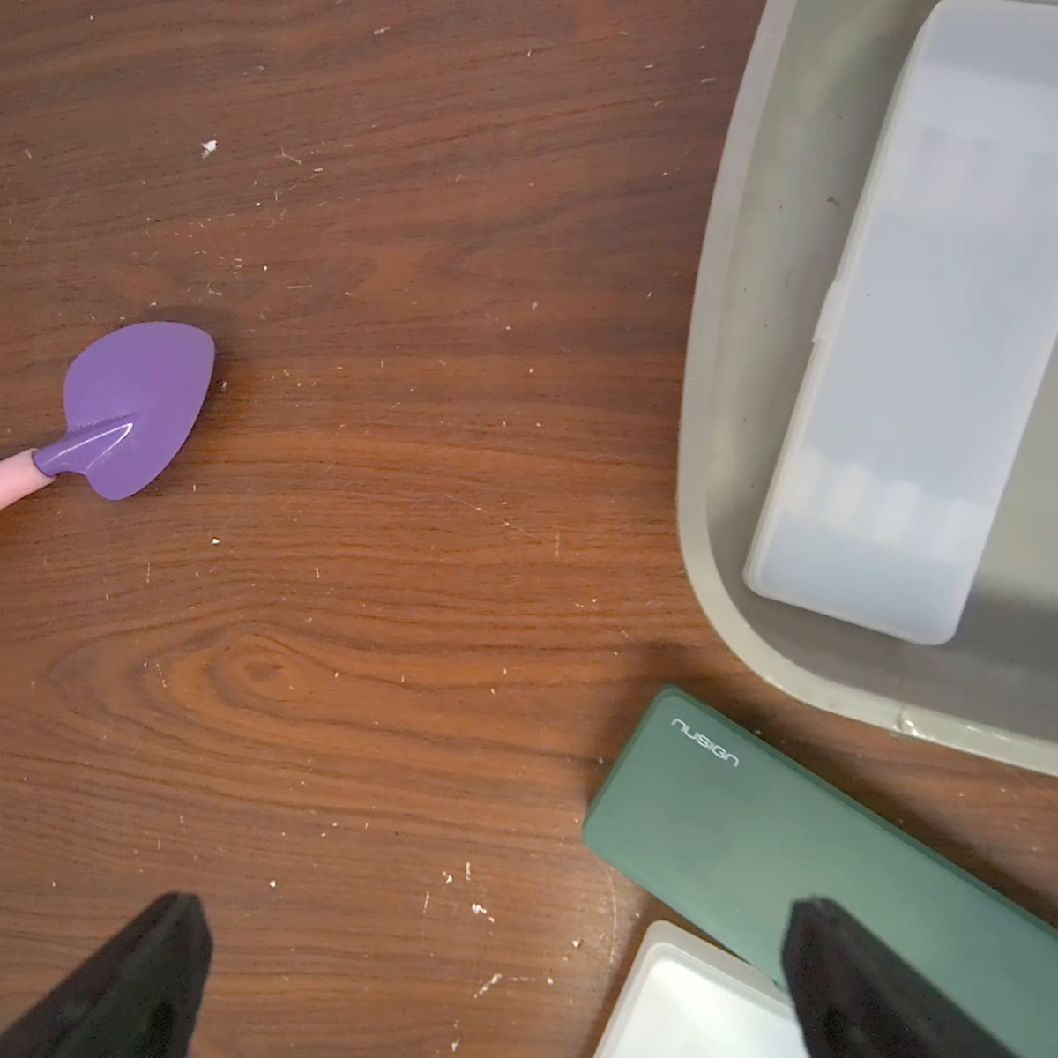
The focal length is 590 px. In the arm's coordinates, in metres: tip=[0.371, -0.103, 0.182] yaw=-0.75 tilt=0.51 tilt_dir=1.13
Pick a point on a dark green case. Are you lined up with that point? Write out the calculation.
Dark green case: at (748, 825)
Where the gripper would land: (557, 688)
Gap right in the image ~ 0.072 m
Gap up in the image ~ -0.041 m
Image right, in the arm's axes = (cos(yaw), sin(yaw)) = (cos(-0.75), sin(-0.75)) = (0.732, -0.682)
Image up, in the arm's axes = (-sin(yaw), cos(yaw)) = (0.682, 0.732)
Move = gap right * image right + gap up * image up = 0.072 * (0.732, -0.682) + (-0.041) * (0.682, 0.732) = (0.025, -0.079) m
New position = tip + move = (0.371, -0.103) + (0.025, -0.079) = (0.396, -0.182) m
Distance to move = sqrt(0.025**2 + (-0.079)**2) = 0.083 m
Lined up (within 0.02 m)? 0.083 >= 0.02, so no
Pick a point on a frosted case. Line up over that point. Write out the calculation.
Frosted case: at (929, 349)
Where the gripper would land: (557, 688)
Gap right in the image ~ 0.129 m
Gap up in the image ~ 0.119 m
Image right, in the arm's axes = (cos(yaw), sin(yaw)) = (cos(-0.75), sin(-0.75)) = (0.732, -0.682)
Image up, in the arm's axes = (-sin(yaw), cos(yaw)) = (0.682, 0.732)
Move = gap right * image right + gap up * image up = 0.129 * (0.732, -0.682) + 0.119 * (0.682, 0.732) = (0.176, -0.001) m
New position = tip + move = (0.371, -0.103) + (0.176, -0.001) = (0.547, -0.104) m
Distance to move = sqrt(0.176**2 + (-0.001)**2) = 0.176 m
Already lined up (within 0.02 m)? 0.176 >= 0.02, so no
